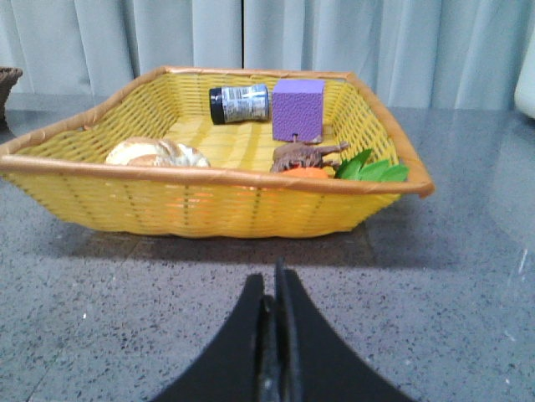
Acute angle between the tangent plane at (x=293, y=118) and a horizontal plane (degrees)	86 deg
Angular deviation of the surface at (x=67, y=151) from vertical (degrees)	32 deg
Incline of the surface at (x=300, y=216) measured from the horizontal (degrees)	60 deg
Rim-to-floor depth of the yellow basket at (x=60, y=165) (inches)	3 in
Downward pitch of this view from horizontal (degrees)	26 deg
